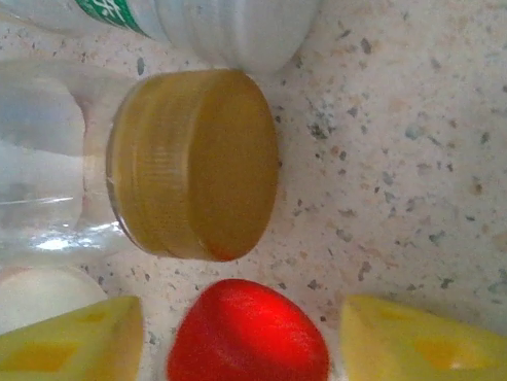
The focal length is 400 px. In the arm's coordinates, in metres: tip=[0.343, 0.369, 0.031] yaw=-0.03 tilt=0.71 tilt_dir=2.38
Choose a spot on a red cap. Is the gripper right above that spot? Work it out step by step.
Red cap: pixel (249, 353)
Where the gripper would land: (275, 296)
Offset right in the image ≈ 0.014 m, after correcting for the viewing angle (in raw pixels, the point is left of the landing spot)
Offset up in the image ≈ 0.002 m
Image right, in the arm's axes = (cos(yaw), sin(yaw)) = (cos(-0.03), sin(-0.03)) = (1.000, -0.030)
Image up, in the arm's axes = (-sin(yaw), cos(yaw)) = (0.030, 1.000)
Move = offset right * image right + offset up * image up = 0.014 * (1.000, -0.030) + 0.002 * (0.030, 1.000) = (0.014, 0.002) m
New position = tip + move = (0.343, 0.369) + (0.014, 0.002) = (0.357, 0.371) m
Length of the move = sqrt(0.014^2 + 0.002^2) = 0.014 m
Lined up (within 0.02 m)? 0.014 < 0.02, so yes
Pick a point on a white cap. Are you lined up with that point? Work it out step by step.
White cap: pixel (29, 298)
Where the gripper would land: (275, 296)
Offset right in the image ≈ -0.060 m
Offset up in the image ≈ -0.002 m
Image right, in the arm's axes = (cos(yaw), sin(yaw)) = (cos(-0.03), sin(-0.03)) = (1.000, -0.030)
Image up, in the arm's axes = (-sin(yaw), cos(yaw)) = (0.030, 1.000)
Move = offset right * image right + offset up * image up = -0.060 * (1.000, -0.030) + (-0.002) * (0.030, 1.000) = (-0.060, 0.000) m
New position = tip + move = (0.343, 0.369) + (-0.060, 0.000) = (0.283, 0.369) m
Length of the move = sqrt((-0.060)^2 + 0.000^2) = 0.060 m
Lined up (within 0.02 m)? 0.060 >= 0.02, so no
